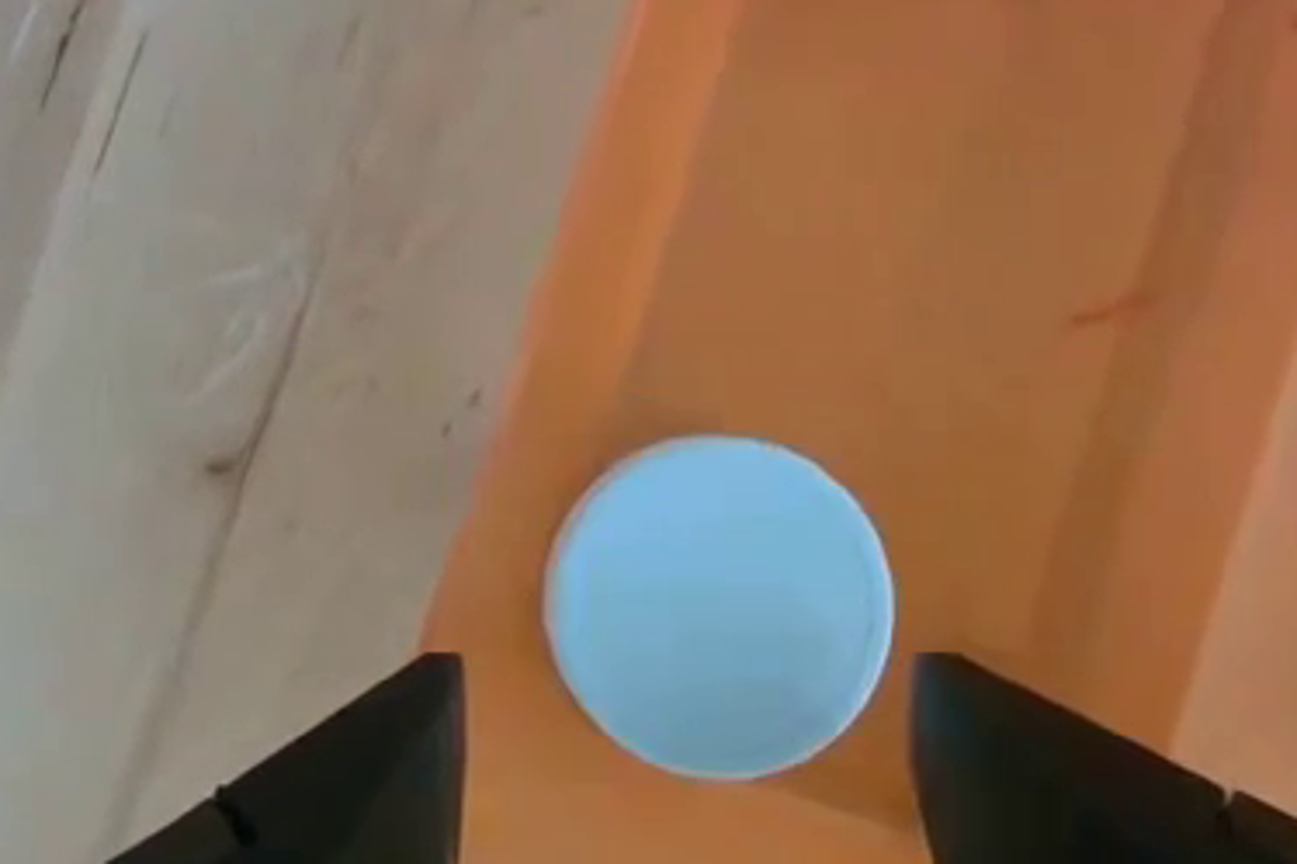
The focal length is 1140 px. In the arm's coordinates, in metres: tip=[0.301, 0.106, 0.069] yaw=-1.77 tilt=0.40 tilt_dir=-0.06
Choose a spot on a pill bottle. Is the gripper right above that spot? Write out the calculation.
Pill bottle: at (719, 605)
Where the gripper would land: (711, 704)
Offset right in the image ≈ 0.001 m
Offset up in the image ≈ 0.010 m
Image right, in the arm's axes = (cos(yaw), sin(yaw)) = (cos(-1.77), sin(-1.77)) = (-0.198, -0.980)
Image up, in the arm's axes = (-sin(yaw), cos(yaw)) = (0.980, -0.198)
Move = offset right × image right + offset up × image up = 0.001 × (-0.198, -0.980) + 0.010 × (0.980, -0.198) = (0.010, -0.003) m
New position = tip + move = (0.301, 0.106) + (0.010, -0.003) = (0.311, 0.103) m
Length of the move = √(0.010² + (-0.003)²) = 0.010 m
Lined up (within 0.02 m)? 0.010 < 0.02, so yes
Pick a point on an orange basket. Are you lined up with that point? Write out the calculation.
Orange basket: at (1031, 286)
Where the gripper would land: (711, 704)
Offset right in the image ≈ 0.057 m
Offset up in the image ≈ 0.062 m
Image right, in the arm's axes = (cos(yaw), sin(yaw)) = (cos(-1.77), sin(-1.77)) = (-0.198, -0.980)
Image up, in the arm's axes = (-sin(yaw), cos(yaw)) = (0.980, -0.198)
Move = offset right × image right + offset up × image up = 0.057 × (-0.198, -0.980) + 0.062 × (0.980, -0.198) = (0.049, -0.068) m
New position = tip + move = (0.301, 0.106) + (0.049, -0.068) = (0.350, 0.038) m
Length of the move = √(0.049² + (-0.068)²) = 0.084 m
Lined up (within 0.02 m)? 0.084 ≥ 0.02, so no
